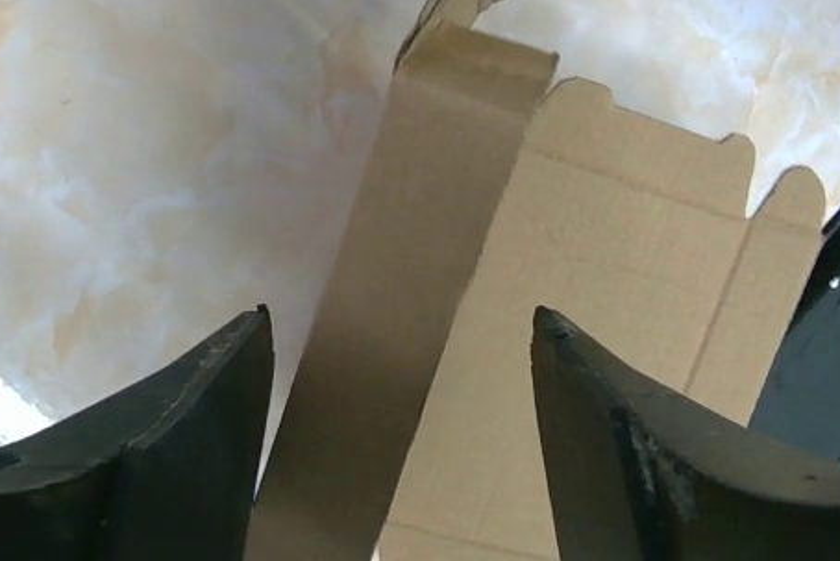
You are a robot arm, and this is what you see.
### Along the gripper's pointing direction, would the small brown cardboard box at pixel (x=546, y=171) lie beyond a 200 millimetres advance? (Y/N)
N

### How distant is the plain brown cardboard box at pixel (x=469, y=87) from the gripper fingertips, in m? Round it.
approximately 0.05 metres

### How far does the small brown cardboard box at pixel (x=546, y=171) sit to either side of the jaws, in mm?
46 millimetres right

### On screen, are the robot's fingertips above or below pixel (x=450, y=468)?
above

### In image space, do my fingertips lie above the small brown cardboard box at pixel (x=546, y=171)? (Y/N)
N

